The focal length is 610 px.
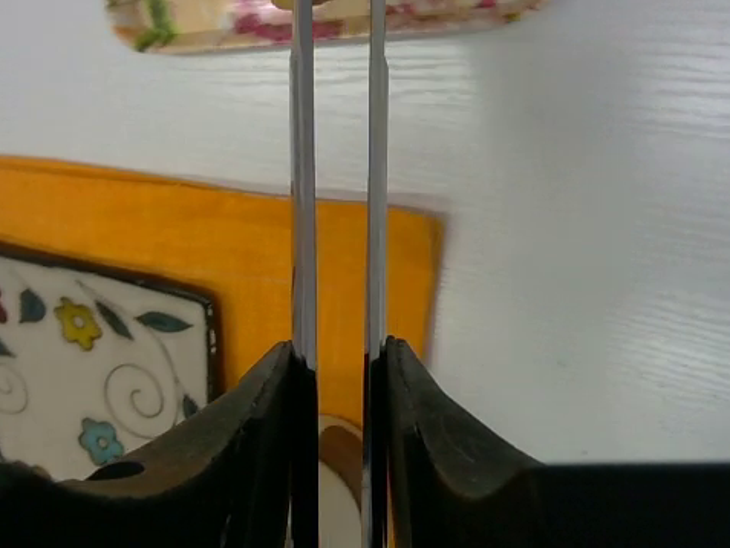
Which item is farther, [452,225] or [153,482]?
[452,225]

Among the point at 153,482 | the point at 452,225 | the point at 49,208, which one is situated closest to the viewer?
the point at 153,482

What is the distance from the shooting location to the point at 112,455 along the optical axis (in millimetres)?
370

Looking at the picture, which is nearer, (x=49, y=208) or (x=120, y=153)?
(x=120, y=153)

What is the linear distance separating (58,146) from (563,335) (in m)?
0.283

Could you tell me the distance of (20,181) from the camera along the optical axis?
13.58 inches

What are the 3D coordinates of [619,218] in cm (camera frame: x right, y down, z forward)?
(10.2, -2.2, 24.1)

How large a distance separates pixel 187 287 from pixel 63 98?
0.402 ft

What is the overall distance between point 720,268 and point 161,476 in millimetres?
232

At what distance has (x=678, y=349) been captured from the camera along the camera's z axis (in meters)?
0.246

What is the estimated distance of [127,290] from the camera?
323mm

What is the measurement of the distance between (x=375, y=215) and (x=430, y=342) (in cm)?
6.6

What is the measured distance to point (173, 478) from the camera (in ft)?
0.218

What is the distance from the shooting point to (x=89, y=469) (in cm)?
38.2

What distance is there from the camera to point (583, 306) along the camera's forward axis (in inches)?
10.07

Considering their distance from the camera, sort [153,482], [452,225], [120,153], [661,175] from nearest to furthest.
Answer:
[153,482]
[661,175]
[452,225]
[120,153]

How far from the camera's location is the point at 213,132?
0.296 meters

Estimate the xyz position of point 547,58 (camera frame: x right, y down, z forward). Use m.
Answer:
(0.071, -0.084, 0.235)

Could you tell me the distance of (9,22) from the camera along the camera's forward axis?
0.322 metres

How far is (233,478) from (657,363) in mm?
225

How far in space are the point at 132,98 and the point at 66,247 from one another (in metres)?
0.096

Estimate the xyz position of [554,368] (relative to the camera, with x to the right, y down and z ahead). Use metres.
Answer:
(0.084, 0.042, 0.267)
